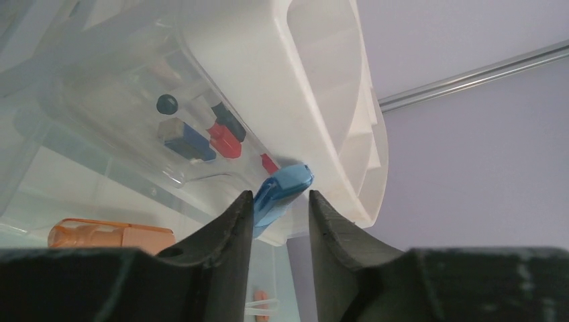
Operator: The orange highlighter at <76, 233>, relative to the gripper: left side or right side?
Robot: Left
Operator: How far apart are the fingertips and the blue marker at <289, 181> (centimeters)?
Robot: 2.2 cm
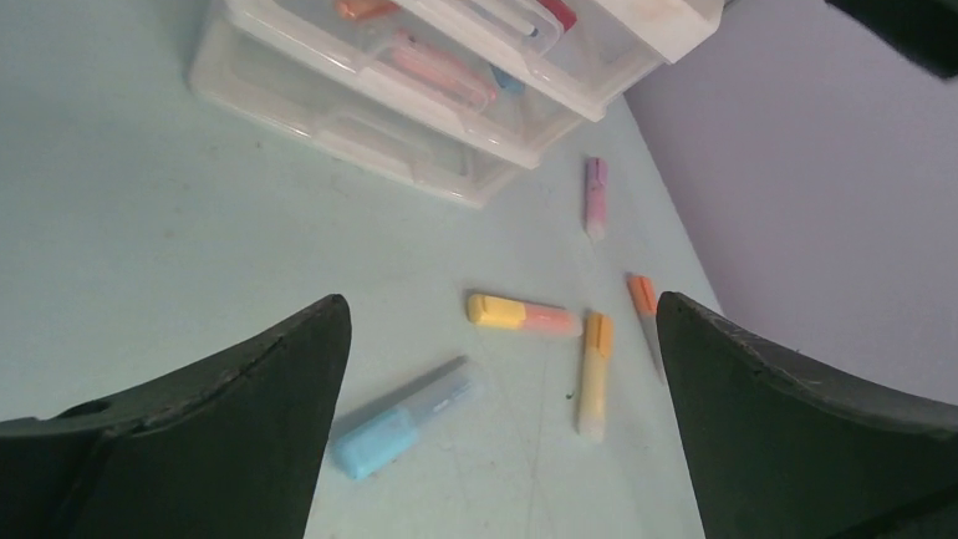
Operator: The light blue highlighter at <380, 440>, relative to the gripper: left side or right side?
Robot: Left
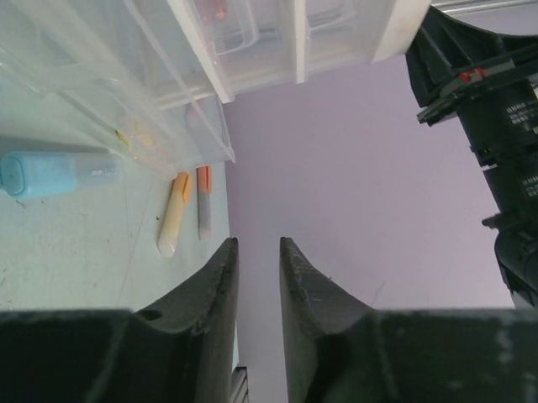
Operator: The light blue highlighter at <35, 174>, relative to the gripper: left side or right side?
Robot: Left
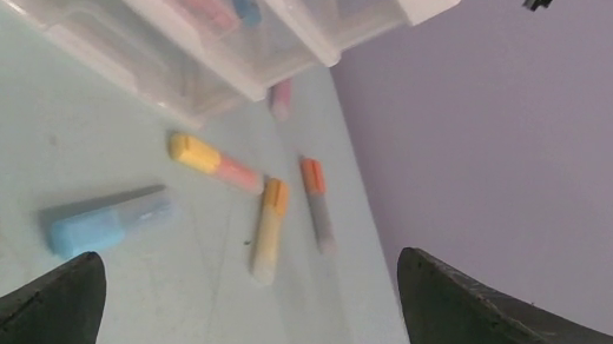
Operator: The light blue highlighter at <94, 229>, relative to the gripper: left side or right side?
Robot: Left
